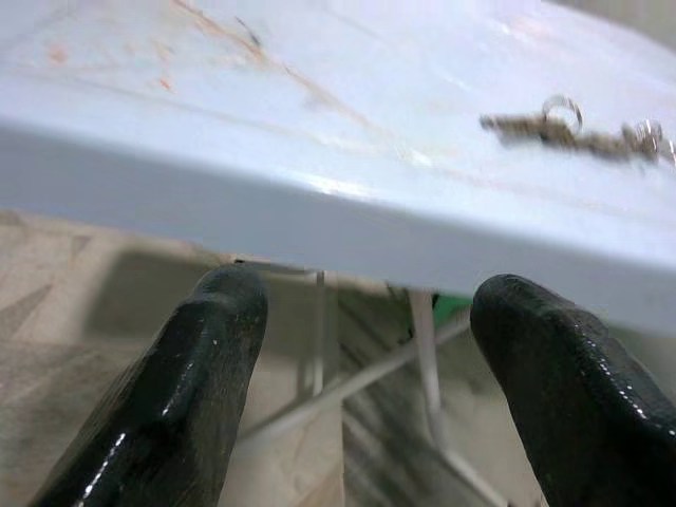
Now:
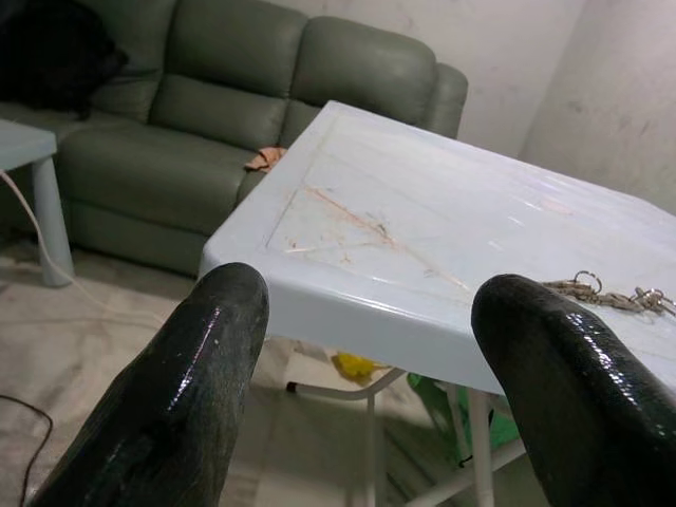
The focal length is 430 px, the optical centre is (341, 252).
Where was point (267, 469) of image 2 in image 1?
hidden
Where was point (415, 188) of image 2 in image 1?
out of view
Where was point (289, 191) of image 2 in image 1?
out of view
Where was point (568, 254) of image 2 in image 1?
[538, 85]
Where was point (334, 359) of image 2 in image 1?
hidden
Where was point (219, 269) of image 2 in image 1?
on the gripper
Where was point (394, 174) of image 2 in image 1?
out of view
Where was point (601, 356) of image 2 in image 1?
on the gripper
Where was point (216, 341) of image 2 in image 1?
on the gripper
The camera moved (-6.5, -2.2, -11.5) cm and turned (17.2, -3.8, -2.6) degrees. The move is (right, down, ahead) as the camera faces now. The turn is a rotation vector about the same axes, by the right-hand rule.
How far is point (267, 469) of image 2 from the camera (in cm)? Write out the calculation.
In image 1: hidden, so can't triangulate
Estimated depth ≈ 95.2 cm
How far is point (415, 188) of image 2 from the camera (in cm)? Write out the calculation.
In image 1: out of view, so can't triangulate
Estimated depth ≈ 52.8 cm
